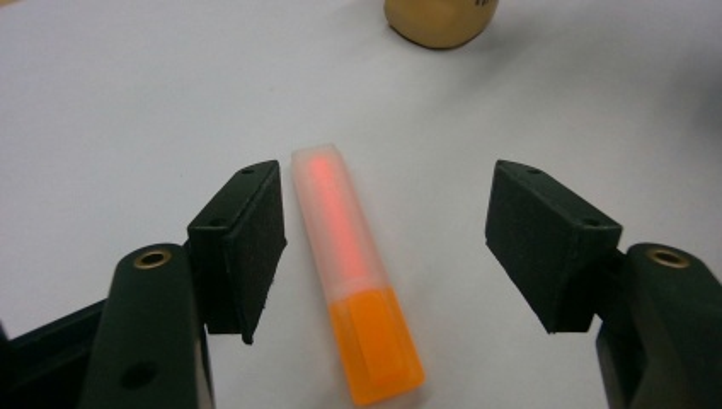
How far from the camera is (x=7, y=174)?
0.187m

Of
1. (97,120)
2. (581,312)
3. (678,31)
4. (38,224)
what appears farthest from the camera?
(678,31)

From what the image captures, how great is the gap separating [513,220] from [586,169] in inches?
5.16

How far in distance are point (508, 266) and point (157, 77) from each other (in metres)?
0.237

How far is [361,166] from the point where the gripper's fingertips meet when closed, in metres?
0.089

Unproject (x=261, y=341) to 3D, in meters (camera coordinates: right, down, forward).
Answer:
(-0.039, 0.053, 0.143)

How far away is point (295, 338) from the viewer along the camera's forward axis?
0.473 ft

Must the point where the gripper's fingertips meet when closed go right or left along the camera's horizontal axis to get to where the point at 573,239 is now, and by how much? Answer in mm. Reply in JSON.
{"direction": "right", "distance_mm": 38}

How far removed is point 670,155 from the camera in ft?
0.668

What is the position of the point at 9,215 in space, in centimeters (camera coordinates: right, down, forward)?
(-16.6, 0.5, 17.3)

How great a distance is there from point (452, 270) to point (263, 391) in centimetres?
9.0

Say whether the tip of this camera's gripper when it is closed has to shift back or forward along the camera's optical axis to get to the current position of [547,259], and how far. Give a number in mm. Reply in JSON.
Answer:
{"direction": "back", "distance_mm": 25}

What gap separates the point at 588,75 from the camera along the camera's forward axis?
243 mm

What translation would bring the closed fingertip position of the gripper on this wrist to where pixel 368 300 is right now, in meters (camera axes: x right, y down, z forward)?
(-0.002, 0.040, 0.030)

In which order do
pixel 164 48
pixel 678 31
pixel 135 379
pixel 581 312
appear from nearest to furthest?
pixel 135 379
pixel 581 312
pixel 164 48
pixel 678 31

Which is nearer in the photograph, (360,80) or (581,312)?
(581,312)

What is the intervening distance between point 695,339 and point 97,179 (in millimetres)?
228

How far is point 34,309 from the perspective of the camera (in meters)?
0.148

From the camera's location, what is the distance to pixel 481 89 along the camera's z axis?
0.764 feet

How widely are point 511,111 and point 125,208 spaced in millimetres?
217

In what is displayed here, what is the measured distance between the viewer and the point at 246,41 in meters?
0.258

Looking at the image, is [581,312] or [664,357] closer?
[664,357]

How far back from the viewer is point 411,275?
0.160m

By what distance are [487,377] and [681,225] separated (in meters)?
0.127

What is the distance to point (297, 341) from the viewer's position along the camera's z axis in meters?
0.144

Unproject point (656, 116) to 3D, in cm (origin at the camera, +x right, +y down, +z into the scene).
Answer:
(17.8, -5.3, 22.1)

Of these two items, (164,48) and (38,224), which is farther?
(164,48)
